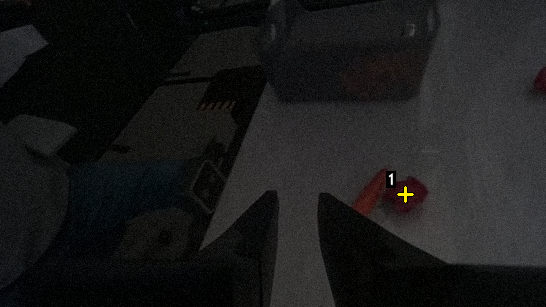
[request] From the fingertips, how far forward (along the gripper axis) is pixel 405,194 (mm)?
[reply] 100 millimeters
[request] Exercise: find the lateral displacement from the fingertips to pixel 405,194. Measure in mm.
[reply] right: 94 millimeters
